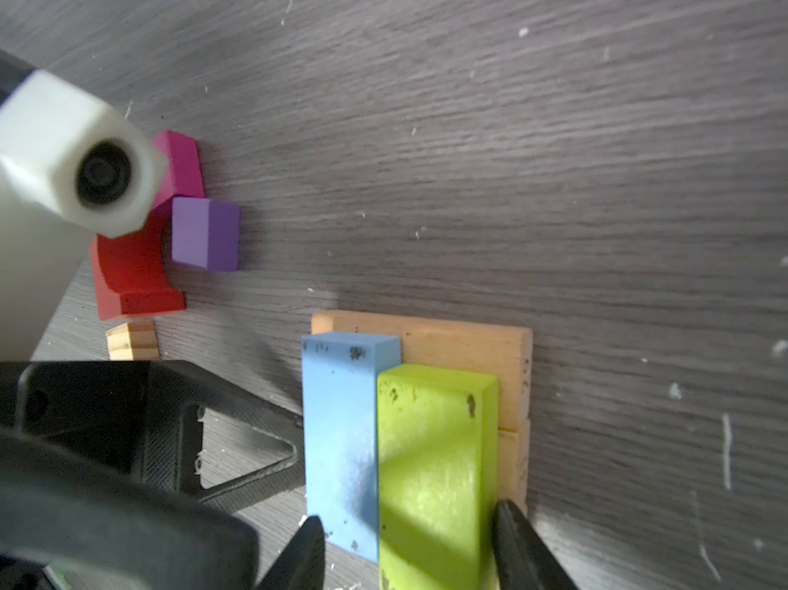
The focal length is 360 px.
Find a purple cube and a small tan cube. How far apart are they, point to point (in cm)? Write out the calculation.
Purple cube: pixel (207, 233), depth: about 15.5 cm
Small tan cube: pixel (132, 339), depth: about 20.4 cm
Difference across the image: about 8.5 cm
Depth difference = 20.4 - 15.5 = 4.9 cm
Distance = sqrt(difference across the image^2 + depth difference^2) = sqrt(8.5^2 + 4.9^2) = 9.8 cm
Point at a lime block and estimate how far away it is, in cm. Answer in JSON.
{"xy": [430, 475], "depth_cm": 9.1}
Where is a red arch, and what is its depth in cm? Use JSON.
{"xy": [132, 278], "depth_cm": 18.9}
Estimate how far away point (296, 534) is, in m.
0.081
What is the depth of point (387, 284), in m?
0.128
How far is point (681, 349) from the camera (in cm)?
8.6
